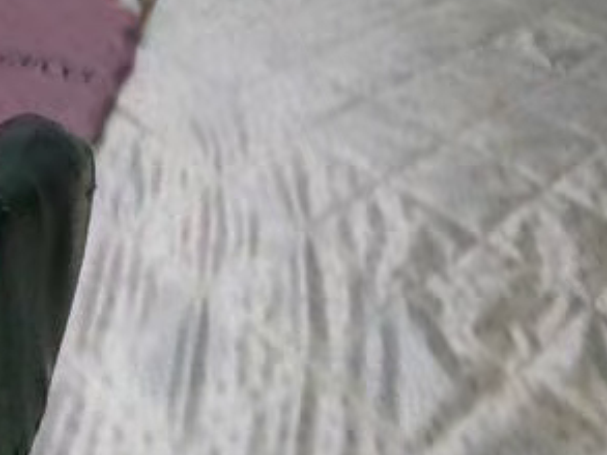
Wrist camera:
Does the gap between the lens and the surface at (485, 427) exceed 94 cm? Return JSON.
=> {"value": false}
